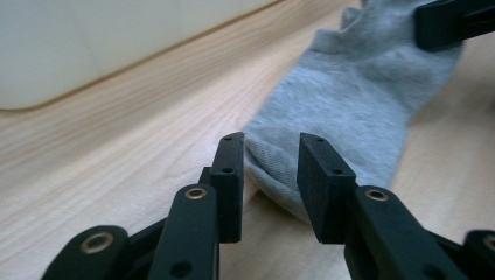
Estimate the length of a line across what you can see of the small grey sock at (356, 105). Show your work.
Actual size ≈ 8.1 cm
Edges: (299, 62), (403, 140)
Size in pixels = √((403 − 299)² + (140 − 62)²) = 130 px
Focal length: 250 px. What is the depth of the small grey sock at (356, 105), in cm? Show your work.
Distance from the camera = focal length × actual size / size in pixels = 250 × 8.1 / 130 = 15.6 cm
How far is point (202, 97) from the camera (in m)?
0.154
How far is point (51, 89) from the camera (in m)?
0.131
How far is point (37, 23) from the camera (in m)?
0.108
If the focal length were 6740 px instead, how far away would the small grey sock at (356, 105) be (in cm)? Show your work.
Distance from the camera = focal length × actual size / size in pixels = 6740 × 8.1 / 130 = 420.0 cm
